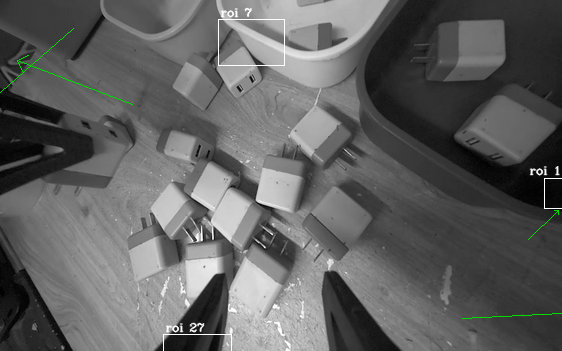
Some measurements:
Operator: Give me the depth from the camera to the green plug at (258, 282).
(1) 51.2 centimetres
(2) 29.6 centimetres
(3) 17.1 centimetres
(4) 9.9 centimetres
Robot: 3
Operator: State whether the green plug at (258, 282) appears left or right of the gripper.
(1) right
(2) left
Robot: 2
